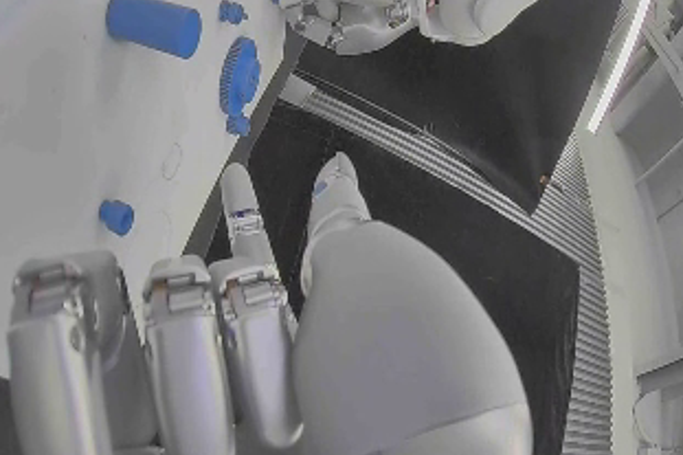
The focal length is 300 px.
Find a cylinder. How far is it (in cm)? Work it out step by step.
Location: (168, 27)
Opposite edges: (147, 44), (159, 1)
Size in pixels = √((159 - 147)² + (44 - 1)²) = 45 px
Real size ≈ 1.5 cm
Depth = focal length · real size / size in pixels = 300 · 1.5 / 45 = 10.0 cm
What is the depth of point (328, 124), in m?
1.18
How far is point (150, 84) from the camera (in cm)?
14.0
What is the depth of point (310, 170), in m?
1.07
